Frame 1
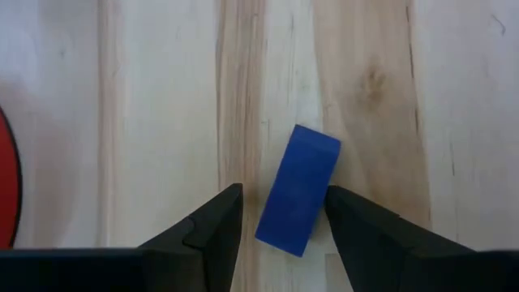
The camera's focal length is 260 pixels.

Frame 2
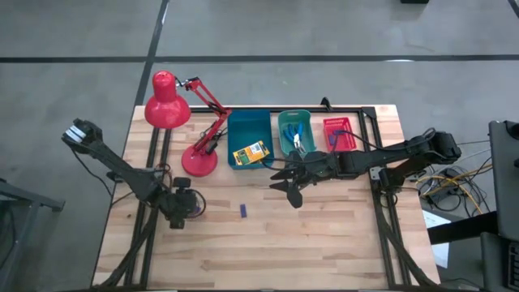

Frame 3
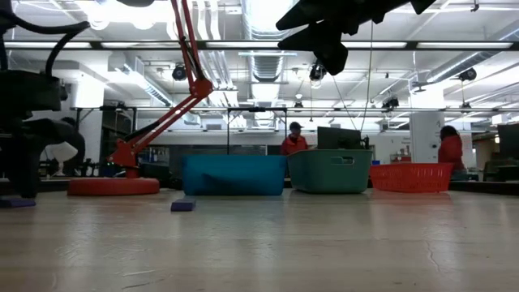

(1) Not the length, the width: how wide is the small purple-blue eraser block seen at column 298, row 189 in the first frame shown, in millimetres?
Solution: 18
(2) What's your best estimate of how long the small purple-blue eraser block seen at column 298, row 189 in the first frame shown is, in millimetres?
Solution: 42
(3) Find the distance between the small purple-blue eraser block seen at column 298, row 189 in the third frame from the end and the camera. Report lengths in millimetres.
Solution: 89
